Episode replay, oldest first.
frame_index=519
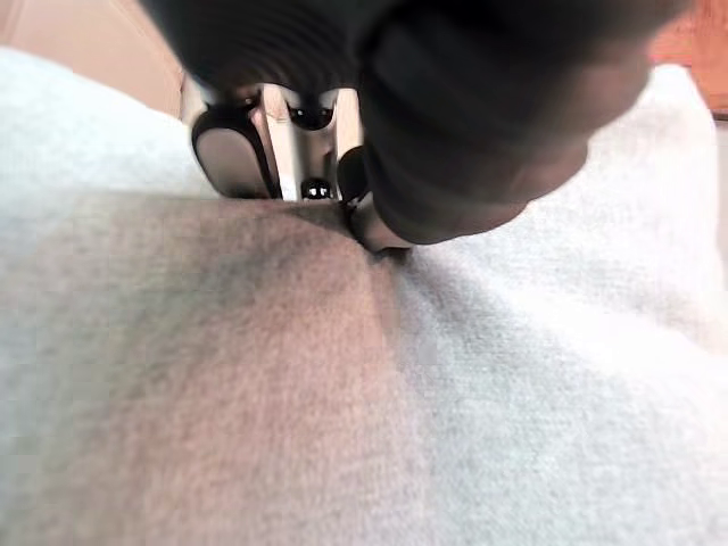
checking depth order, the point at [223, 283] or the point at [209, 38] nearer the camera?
The point at [209, 38].

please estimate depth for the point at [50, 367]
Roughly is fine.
0.08 m.

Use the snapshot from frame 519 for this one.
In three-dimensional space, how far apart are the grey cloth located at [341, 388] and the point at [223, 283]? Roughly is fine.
0.05 m.

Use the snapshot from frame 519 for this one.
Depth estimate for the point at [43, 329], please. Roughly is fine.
0.09 m.

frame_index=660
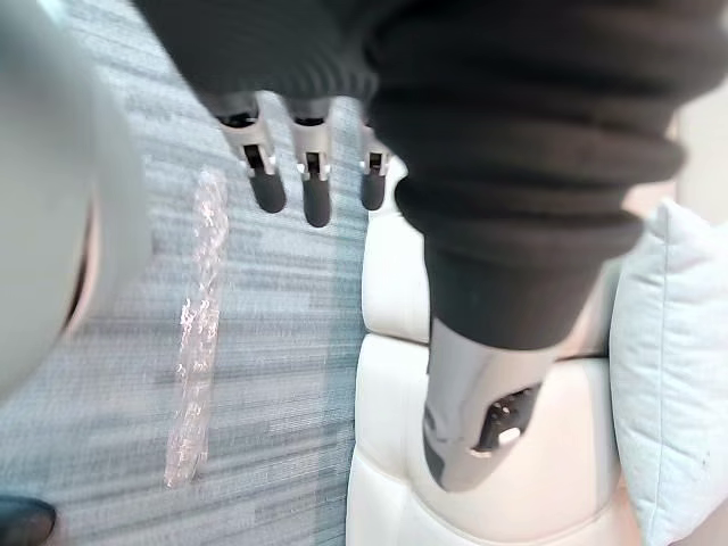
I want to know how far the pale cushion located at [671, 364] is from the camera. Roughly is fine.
0.40 m.

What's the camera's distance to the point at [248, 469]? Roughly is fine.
0.58 m.

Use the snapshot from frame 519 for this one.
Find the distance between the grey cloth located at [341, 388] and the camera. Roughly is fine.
0.09 m.

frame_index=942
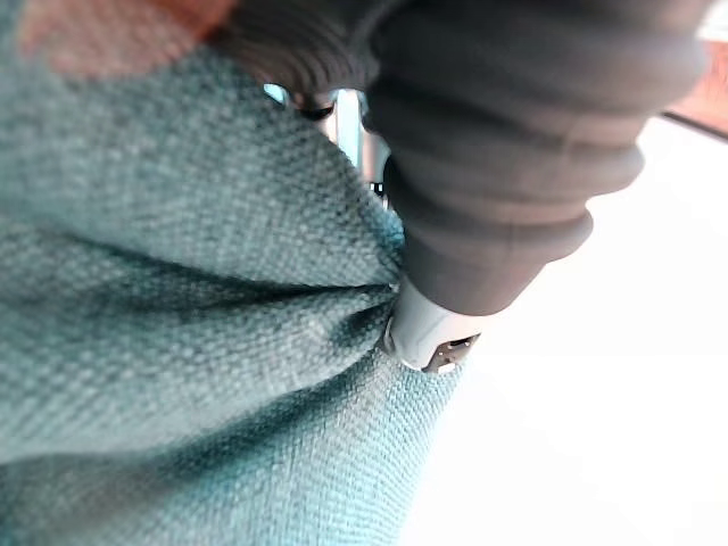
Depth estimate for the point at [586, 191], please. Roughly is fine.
0.06 m.

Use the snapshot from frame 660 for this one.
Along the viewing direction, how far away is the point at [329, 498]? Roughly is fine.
0.67 m.

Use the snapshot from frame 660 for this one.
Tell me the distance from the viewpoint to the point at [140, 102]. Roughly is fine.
0.52 m.

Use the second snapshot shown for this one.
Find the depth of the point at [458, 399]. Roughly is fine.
0.08 m.

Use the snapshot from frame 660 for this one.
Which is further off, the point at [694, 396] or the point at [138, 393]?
The point at [138, 393].

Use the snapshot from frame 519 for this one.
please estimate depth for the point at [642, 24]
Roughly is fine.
0.04 m.

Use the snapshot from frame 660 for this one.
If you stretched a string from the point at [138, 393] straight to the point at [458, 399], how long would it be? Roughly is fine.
0.57 m.

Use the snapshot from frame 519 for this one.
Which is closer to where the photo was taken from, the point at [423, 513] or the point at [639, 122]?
The point at [423, 513].

